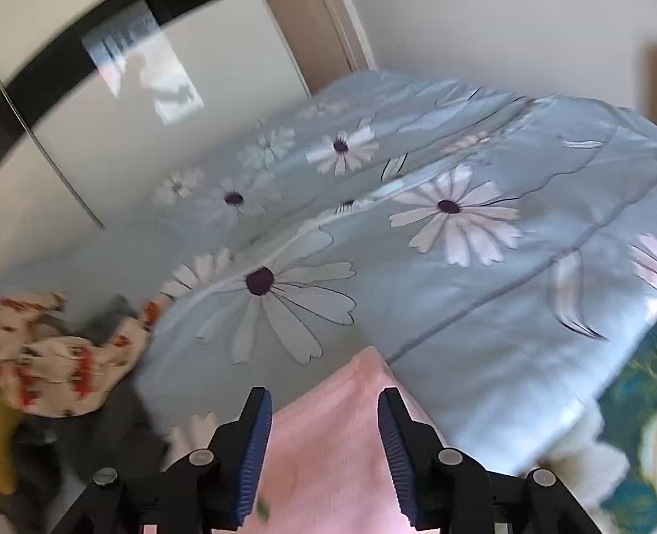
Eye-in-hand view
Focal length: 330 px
Question: Give me the depth of the spot at pixel (283, 348).
[a] 16.1 cm [b] 27.8 cm
Answer: b

Question: Need to know the nearer one: the spot at pixel (588, 174) or the spot at pixel (290, 452).
[a] the spot at pixel (290, 452) [b] the spot at pixel (588, 174)
Answer: a

Question: Looking at this photo, what's the depth of the spot at pixel (414, 396)?
[a] 33.2 cm [b] 12.4 cm [c] 20.3 cm
Answer: c

